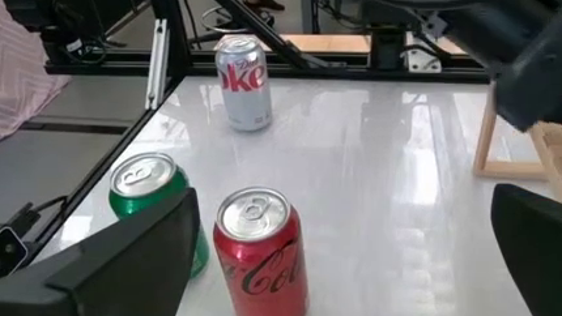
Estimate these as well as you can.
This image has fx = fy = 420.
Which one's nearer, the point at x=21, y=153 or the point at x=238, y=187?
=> the point at x=238, y=187
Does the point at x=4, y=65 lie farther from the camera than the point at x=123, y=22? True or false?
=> false
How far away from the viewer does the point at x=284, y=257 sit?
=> 0.31 metres
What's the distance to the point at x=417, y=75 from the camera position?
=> 0.68 metres
